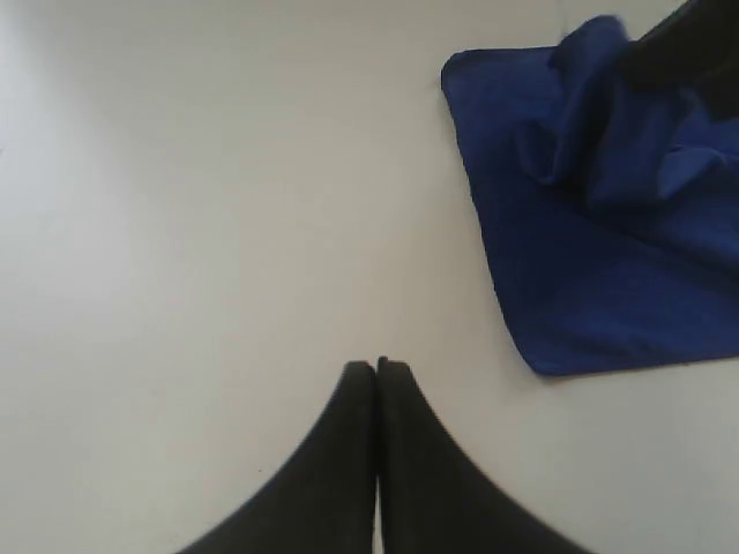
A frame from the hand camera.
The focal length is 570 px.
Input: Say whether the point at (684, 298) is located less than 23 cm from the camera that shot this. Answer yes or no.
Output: No.
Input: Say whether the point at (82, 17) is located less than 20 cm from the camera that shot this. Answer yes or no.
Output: No.
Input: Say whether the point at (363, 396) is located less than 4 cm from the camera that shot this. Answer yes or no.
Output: No.
